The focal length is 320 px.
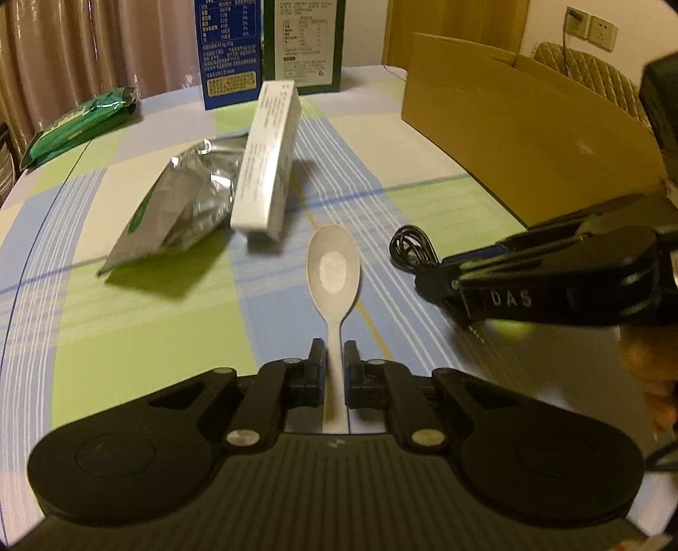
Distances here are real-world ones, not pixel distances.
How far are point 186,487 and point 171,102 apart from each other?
57.9 cm

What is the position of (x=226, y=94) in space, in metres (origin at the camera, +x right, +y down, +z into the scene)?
(-0.165, -0.264, 0.399)

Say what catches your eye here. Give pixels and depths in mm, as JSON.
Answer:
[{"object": "checked tablecloth", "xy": [148, 331], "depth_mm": 174}]

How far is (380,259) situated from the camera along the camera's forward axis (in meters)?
0.225

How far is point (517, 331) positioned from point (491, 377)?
4.3 centimetres

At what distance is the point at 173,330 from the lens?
0.176 m

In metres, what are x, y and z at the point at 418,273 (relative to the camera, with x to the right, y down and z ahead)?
(0.051, 0.001, 0.195)

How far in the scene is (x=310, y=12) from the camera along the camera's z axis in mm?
340

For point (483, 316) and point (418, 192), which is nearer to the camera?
point (483, 316)

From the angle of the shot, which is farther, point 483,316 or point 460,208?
point 460,208

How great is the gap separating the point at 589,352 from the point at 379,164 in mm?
262

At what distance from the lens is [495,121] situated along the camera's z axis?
24.9cm

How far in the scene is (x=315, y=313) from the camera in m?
0.193

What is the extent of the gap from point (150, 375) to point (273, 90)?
0.219 meters

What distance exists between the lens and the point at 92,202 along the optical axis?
10.08 inches

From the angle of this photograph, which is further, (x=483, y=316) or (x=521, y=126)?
(x=521, y=126)

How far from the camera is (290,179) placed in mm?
285

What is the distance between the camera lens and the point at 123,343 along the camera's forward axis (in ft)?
0.543
